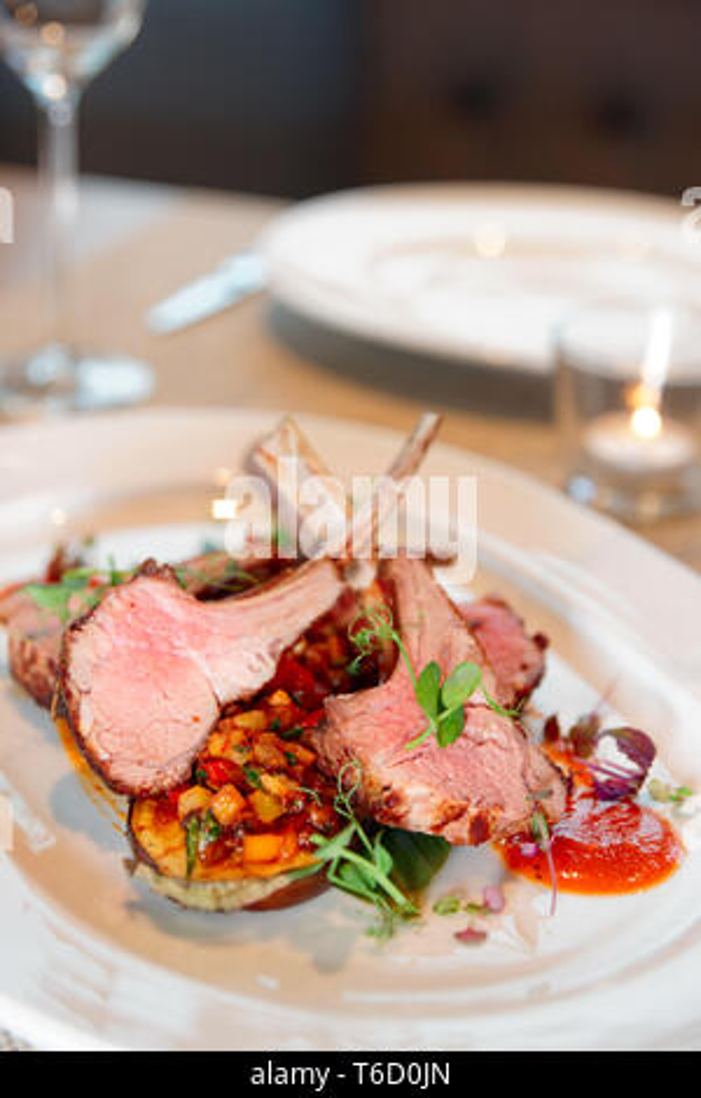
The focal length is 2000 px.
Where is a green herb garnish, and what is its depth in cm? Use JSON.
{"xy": [361, 863], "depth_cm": 54.3}
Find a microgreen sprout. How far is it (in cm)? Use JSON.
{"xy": [426, 680], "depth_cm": 57.2}
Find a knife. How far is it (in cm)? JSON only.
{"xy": [209, 293], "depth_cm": 96.2}
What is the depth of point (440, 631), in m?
0.596
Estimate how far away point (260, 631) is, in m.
0.598
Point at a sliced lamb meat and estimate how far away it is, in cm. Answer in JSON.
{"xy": [433, 772], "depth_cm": 55.8}
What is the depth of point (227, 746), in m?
0.574
